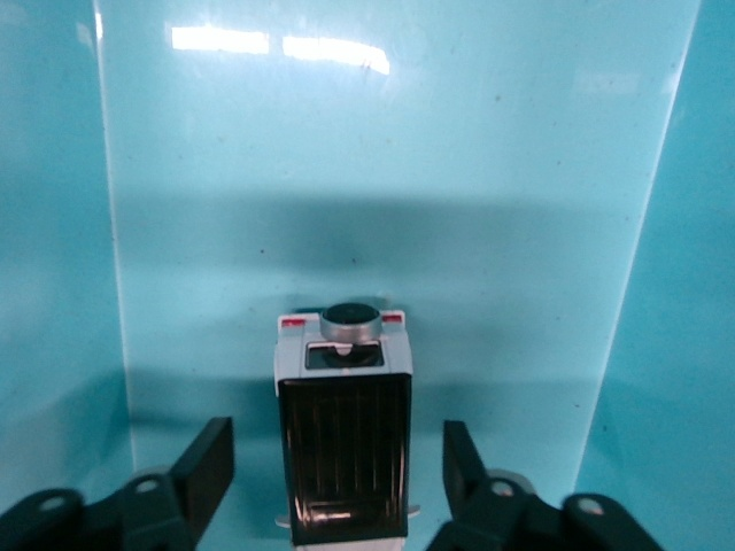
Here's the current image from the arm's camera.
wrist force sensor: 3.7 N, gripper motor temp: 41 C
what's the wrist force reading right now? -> 3.7 N
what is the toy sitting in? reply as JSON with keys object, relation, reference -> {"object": "toy vehicle", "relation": "in", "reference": "blue bin"}
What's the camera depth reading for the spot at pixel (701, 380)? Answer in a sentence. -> Measured from the camera, the spot at pixel (701, 380) is 6.2 inches away.
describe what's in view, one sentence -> A white and black toy vehicle sits in a light blue bin, with two black gripper fingers at the bottom of the frame.
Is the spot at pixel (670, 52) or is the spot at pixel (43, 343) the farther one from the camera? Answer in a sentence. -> Given the spot at pixel (670, 52) and the spot at pixel (43, 343), the farther one from the lens is the spot at pixel (670, 52).
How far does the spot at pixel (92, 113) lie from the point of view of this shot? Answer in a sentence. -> Relative to the camera, the spot at pixel (92, 113) sits at a depth of 6.1 inches.
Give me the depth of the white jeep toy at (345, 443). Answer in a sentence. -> Relative to the camera, the white jeep toy at (345, 443) sits at a depth of 6.0 inches.
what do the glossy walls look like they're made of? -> smooth shiny plastic
